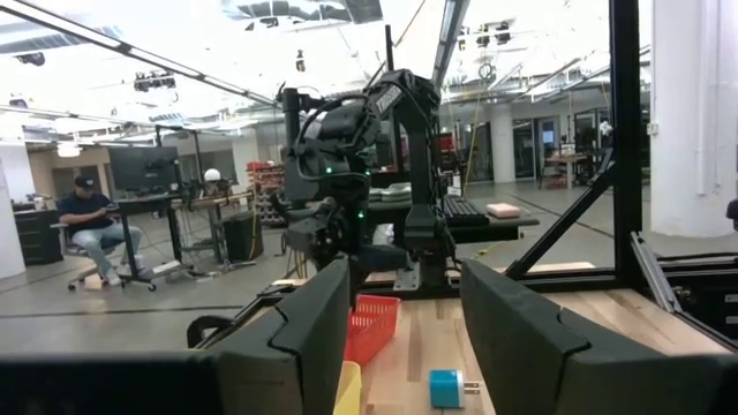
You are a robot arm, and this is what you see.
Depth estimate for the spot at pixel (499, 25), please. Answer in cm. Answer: 408.4 cm
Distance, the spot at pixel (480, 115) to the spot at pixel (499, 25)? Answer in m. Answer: 0.977 m
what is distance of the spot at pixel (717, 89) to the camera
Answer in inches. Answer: 110.4 in
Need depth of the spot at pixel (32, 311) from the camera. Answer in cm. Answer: 290.5 cm
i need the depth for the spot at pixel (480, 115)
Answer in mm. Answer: 4325 mm
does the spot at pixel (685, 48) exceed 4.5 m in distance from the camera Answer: nope
